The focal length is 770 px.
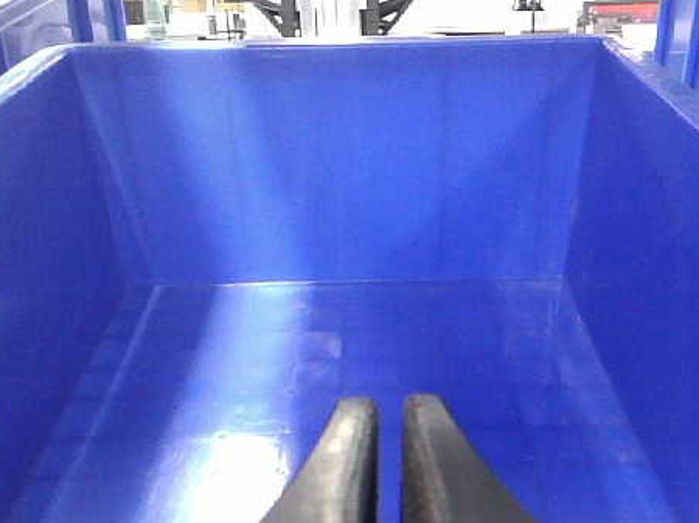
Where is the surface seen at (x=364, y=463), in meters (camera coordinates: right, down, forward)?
(0.002, 0.025, 0.095)

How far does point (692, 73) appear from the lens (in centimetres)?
83.2

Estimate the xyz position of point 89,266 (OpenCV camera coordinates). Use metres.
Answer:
(-0.160, 0.003, 0.484)

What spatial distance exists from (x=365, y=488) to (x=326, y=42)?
41.7 centimetres

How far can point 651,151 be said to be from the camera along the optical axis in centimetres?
37.5

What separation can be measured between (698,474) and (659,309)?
8.0cm

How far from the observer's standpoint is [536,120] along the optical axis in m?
0.485

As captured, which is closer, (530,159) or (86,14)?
(530,159)

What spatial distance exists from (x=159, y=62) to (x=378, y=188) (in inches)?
6.18

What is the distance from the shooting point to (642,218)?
38.7 centimetres

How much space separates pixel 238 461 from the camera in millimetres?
396

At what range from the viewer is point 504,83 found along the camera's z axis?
475 mm

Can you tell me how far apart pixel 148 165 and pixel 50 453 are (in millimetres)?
193

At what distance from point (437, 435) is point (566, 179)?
42.9 cm

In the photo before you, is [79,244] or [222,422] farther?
[79,244]

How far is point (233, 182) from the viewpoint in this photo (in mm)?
512

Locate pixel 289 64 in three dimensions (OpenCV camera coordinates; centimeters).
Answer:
(-3.6, -12.0, 47.2)

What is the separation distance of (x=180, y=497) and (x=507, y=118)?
29.5 centimetres

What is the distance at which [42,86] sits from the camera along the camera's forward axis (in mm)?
433

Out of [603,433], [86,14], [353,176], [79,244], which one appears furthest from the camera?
[86,14]

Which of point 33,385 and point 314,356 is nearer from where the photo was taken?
point 33,385

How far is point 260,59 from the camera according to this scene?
0.471m

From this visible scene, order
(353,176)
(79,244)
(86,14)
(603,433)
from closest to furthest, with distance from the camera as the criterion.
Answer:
1. (603,433)
2. (79,244)
3. (353,176)
4. (86,14)
